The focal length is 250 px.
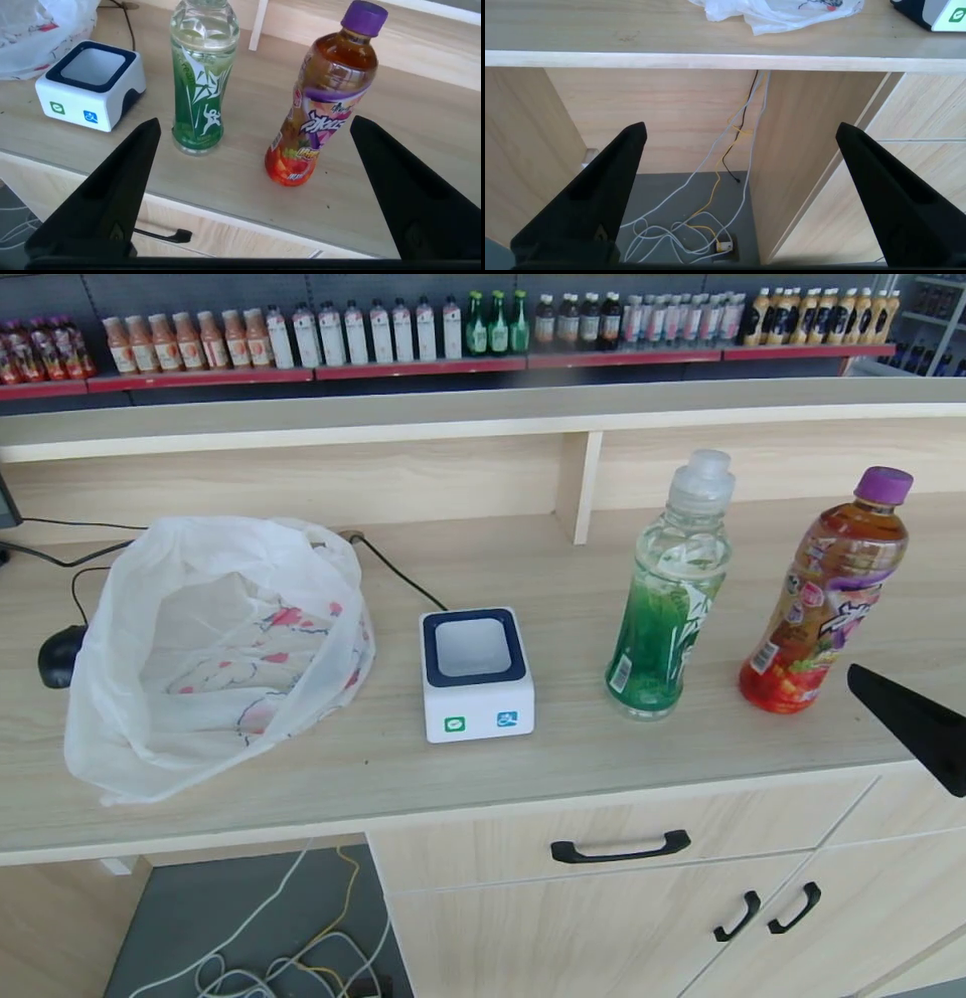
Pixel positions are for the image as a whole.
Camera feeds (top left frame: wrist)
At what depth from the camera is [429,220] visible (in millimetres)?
74

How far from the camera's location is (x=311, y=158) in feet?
0.92

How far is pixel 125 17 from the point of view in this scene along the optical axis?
1.881 feet

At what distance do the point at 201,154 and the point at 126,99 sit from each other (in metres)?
0.13

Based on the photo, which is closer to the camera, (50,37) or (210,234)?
(210,234)

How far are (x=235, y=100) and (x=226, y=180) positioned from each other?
160mm

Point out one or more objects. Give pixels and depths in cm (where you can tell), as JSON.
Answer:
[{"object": "green-labelled clear bottle", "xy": [203, 75]}, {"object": "purple-capped juice bottle", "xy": [323, 105], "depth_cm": 21.5}, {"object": "white scanner box", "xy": [89, 84], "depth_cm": 30.7}]

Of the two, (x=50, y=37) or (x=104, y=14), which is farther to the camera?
(x=104, y=14)

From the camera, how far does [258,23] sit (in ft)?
1.69

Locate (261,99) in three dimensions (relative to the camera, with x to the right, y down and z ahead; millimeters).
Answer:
(42, -64, 445)

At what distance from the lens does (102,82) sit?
31.9 centimetres

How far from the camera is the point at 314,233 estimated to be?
295mm

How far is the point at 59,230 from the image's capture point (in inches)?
2.55

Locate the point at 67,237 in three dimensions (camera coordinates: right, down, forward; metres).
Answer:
(-0.044, 0.026, 0.064)

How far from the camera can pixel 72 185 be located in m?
0.31

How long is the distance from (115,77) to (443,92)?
0.67 m

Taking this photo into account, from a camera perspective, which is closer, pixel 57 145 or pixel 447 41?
pixel 57 145

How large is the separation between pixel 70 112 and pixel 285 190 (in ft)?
0.97
